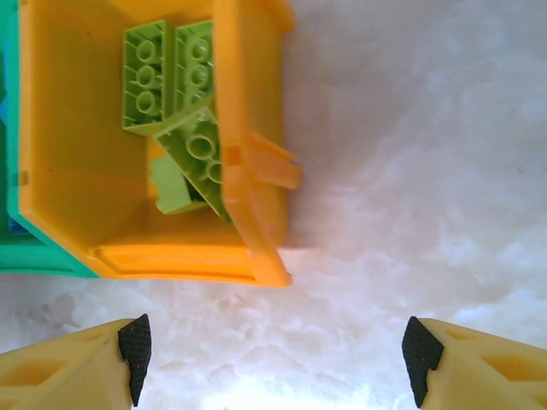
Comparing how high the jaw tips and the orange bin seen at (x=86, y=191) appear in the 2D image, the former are lower.
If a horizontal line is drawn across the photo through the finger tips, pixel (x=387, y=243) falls above it.
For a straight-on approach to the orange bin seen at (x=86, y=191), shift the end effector 4.0 inches left and 0.0 inches up.
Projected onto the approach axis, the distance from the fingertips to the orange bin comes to 4.0 inches.
